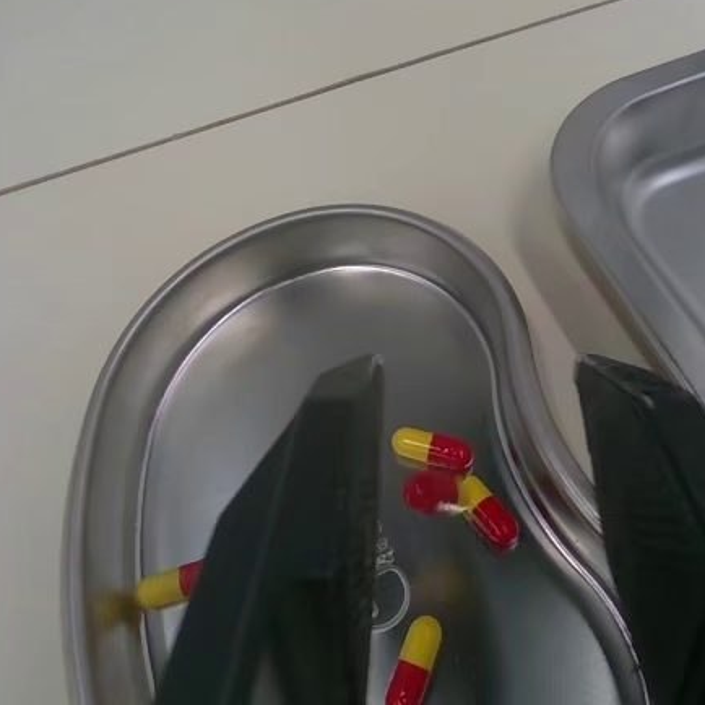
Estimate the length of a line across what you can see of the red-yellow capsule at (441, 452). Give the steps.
Real size ≈ 2.0 cm
Edge pixels: (392, 442), (473, 459)
Size in the image = √((473 − 392)² + (459 − 442)²) = 83 px
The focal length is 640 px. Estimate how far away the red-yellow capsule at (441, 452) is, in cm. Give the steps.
Distance = focal length × real size ÷ size in the image = 640 × 2.0 ÷ 83 = 15.4 cm
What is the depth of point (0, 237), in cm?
21.4
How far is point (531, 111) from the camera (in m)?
0.222
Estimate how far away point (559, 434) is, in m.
0.147
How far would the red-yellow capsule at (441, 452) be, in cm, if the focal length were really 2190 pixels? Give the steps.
Distance = focal length × real size ÷ size in the image = 2190 × 2.0 ÷ 83 = 52.8 cm
